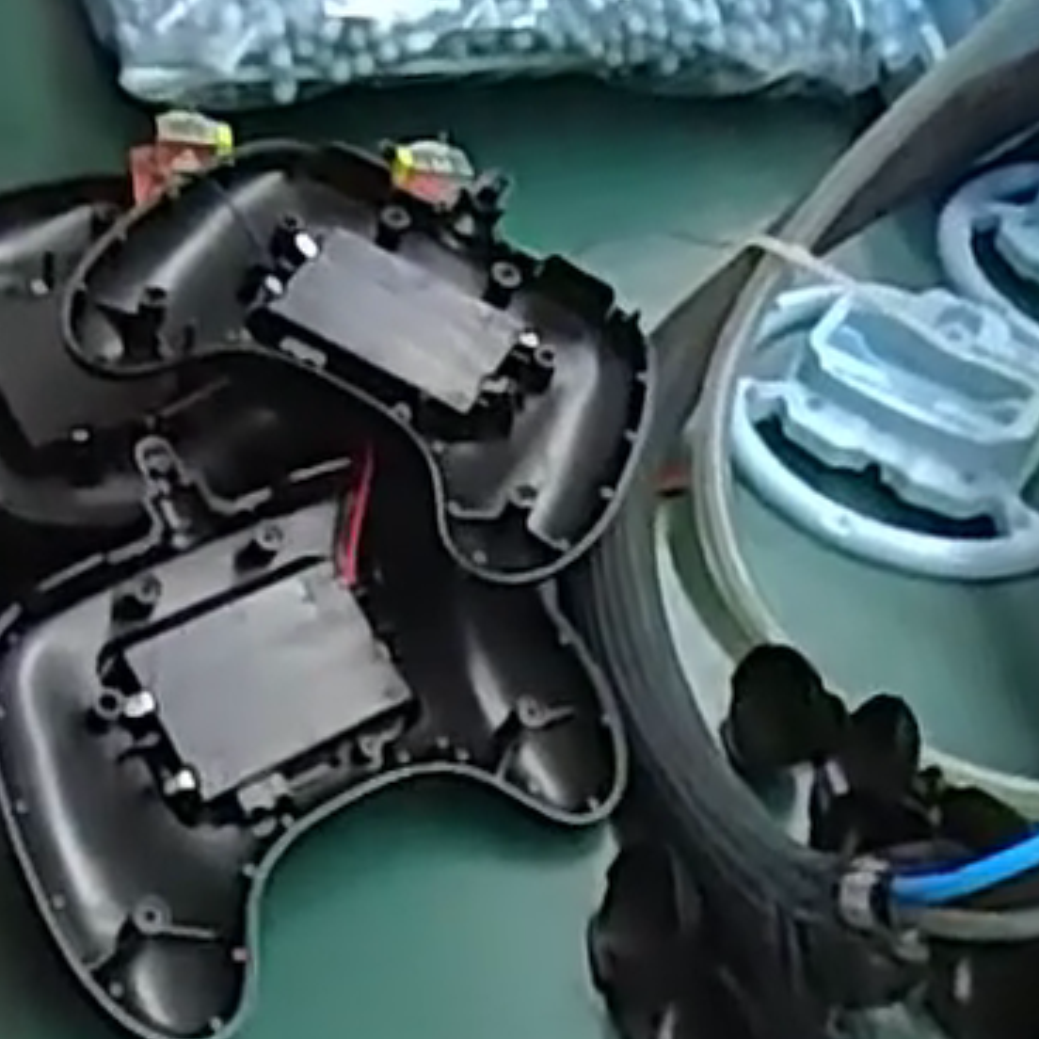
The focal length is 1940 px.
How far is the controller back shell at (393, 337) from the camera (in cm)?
43.5
